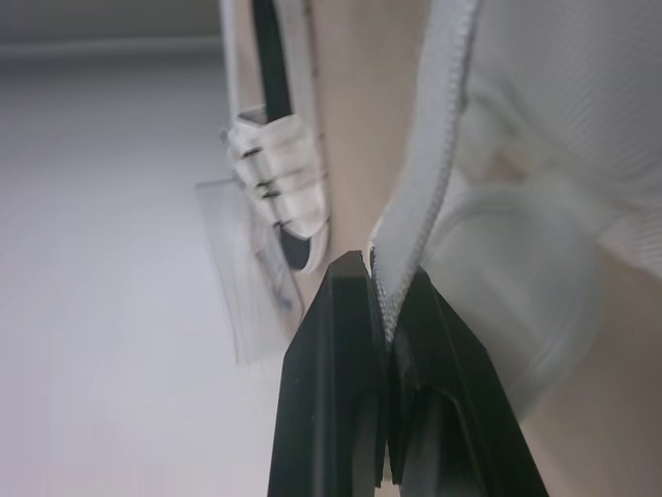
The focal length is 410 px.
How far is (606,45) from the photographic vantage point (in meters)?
0.103

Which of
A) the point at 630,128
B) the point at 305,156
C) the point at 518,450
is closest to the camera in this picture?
the point at 518,450

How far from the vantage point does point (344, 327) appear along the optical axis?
63 millimetres

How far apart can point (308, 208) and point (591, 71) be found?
248 millimetres

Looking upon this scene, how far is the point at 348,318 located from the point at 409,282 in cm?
1.3

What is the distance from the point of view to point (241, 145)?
0.337 m

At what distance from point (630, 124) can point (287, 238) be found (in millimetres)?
288

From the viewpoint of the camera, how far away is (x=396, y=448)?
63mm

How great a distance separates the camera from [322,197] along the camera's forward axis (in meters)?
0.336

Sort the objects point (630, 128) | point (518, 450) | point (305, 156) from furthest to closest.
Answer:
point (305, 156) → point (630, 128) → point (518, 450)

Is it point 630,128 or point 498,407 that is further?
point 630,128

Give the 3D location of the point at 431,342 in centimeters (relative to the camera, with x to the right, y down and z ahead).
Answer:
(1.5, 1.5, 6.2)

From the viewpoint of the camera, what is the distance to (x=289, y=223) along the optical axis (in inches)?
13.72

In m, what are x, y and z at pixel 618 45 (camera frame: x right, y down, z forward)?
(0.070, -0.049, 0.101)

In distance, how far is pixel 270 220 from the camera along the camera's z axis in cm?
35.2

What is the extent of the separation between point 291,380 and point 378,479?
21 mm

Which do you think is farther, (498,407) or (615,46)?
(615,46)

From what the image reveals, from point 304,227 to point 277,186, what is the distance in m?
0.039

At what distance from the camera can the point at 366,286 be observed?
6.9 centimetres

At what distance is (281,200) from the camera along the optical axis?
1.111 ft

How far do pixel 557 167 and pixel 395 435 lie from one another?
7.8 cm

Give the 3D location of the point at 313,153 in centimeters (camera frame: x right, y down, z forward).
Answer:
(-1.6, -7.2, 32.3)
